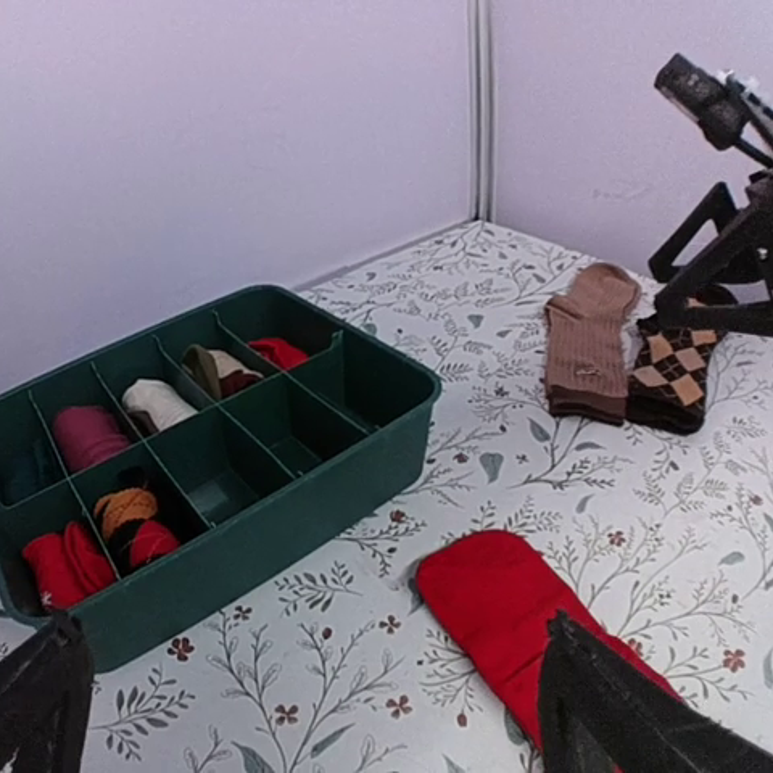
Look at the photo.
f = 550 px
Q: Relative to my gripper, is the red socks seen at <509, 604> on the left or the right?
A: right
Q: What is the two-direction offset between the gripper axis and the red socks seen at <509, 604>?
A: 4.7 inches to the right, 6.4 inches down
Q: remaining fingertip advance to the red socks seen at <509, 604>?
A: 5.8 inches
